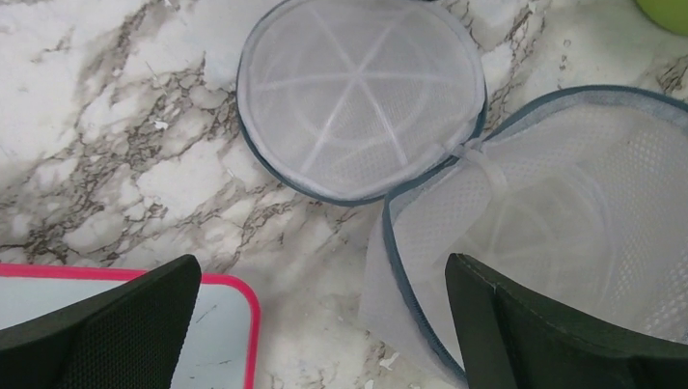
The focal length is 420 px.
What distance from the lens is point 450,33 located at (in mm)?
300

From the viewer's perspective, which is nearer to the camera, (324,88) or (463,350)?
(463,350)

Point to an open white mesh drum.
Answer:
[595,236]

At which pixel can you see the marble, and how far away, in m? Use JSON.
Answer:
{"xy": [190, 181], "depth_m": 0.282}

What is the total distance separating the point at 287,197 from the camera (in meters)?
0.285

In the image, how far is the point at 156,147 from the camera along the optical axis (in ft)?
0.927

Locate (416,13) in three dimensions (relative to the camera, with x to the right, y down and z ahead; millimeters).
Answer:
(51, -127, 299)

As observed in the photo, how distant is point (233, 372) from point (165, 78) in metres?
0.197

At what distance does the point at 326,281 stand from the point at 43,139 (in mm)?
212

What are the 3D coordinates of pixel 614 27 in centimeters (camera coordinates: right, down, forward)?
(20.1, -12.4, 31.4)

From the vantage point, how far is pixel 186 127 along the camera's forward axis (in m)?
0.285

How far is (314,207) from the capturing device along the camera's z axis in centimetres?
28.6

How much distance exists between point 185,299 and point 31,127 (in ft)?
0.751

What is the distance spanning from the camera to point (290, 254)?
28.2cm

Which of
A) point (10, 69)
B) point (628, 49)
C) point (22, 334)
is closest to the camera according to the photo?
point (22, 334)

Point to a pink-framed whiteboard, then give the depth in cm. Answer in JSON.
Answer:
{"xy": [219, 359], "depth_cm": 23.5}

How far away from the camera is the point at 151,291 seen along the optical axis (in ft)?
0.355

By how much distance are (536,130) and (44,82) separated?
0.315m

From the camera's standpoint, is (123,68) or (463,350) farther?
(123,68)

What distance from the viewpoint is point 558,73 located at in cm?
30.7
